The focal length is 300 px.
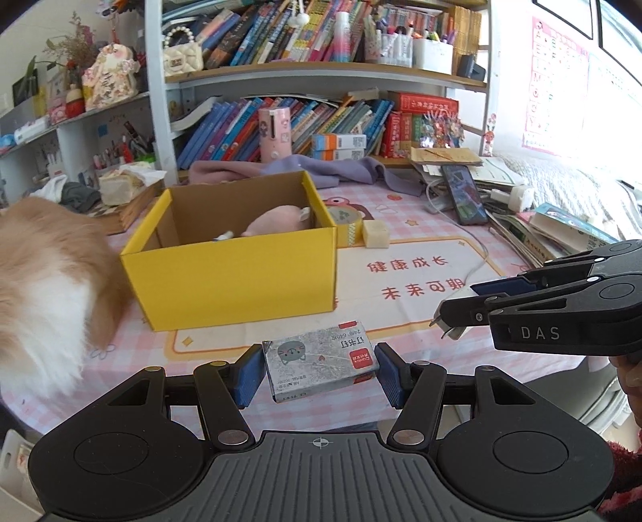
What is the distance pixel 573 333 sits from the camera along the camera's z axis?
84mm

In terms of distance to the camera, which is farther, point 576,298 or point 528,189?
point 528,189

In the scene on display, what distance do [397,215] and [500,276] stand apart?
0.25 m

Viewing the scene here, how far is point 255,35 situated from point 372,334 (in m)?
0.80

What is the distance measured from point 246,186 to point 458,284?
14.56 inches

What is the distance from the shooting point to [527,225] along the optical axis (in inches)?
19.89

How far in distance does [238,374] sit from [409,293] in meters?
0.34

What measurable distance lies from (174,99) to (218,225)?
2.039 feet

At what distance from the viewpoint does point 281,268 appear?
1.049ft

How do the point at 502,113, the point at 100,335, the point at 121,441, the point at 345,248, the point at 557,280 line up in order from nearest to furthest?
the point at 121,441, the point at 557,280, the point at 100,335, the point at 345,248, the point at 502,113

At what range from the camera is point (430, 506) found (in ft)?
0.13

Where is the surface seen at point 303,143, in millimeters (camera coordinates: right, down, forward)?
(-54, -388, 806)

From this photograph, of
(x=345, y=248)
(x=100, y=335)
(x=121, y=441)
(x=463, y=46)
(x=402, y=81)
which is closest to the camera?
(x=121, y=441)

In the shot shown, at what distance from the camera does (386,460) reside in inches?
2.06

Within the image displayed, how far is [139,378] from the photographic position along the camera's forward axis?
80 millimetres

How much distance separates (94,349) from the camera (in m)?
0.30

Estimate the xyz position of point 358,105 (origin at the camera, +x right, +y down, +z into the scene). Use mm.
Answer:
(104, -501, 769)

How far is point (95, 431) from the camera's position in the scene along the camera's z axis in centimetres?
5.0

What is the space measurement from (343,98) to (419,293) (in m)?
0.69

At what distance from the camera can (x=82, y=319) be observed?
28.2cm

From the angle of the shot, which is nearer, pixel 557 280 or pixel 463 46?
pixel 557 280

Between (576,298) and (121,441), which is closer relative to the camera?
(121,441)

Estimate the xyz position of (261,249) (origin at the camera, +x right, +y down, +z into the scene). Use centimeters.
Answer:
(-6.3, -2.9, 30.0)
